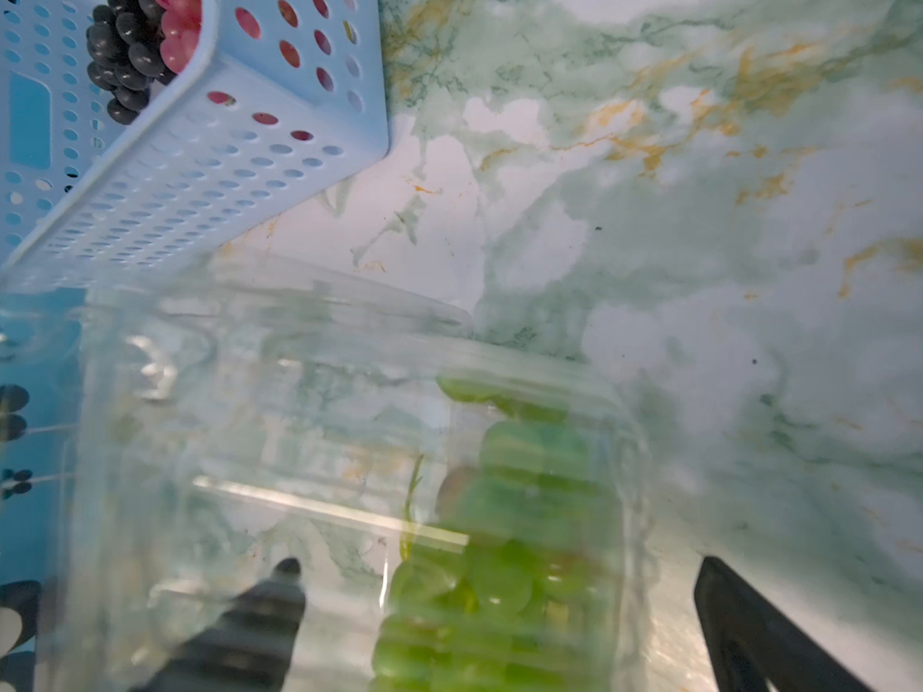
In the wrist camera view, aligning the jaws with the basket @ x=104, y=201 takes a move of 7.6 inches left and 2.4 inches up.
The lateral shift required before the jaws line up with the container @ x=360, y=530 is 2.5 inches left.
Only counting the approach direction, the container @ x=360, y=530 is forward of the fingertip plane by 3.0 inches.
Along the gripper's pointing direction, the basket @ x=104, y=201 lies ahead of the fingertips by 5.7 inches.
